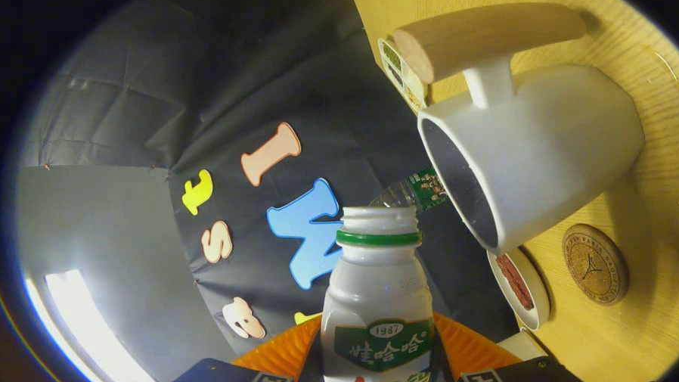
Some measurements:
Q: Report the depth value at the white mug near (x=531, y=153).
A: 59 millimetres
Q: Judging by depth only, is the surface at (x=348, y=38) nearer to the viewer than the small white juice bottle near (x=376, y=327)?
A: nope
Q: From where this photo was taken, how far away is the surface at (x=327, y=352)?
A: 91 millimetres
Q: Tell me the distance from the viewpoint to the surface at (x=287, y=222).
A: 899 millimetres
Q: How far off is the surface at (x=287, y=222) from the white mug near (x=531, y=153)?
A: 888 millimetres
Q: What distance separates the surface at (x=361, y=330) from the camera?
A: 85 millimetres
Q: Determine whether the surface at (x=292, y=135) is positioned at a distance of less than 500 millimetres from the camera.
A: nope
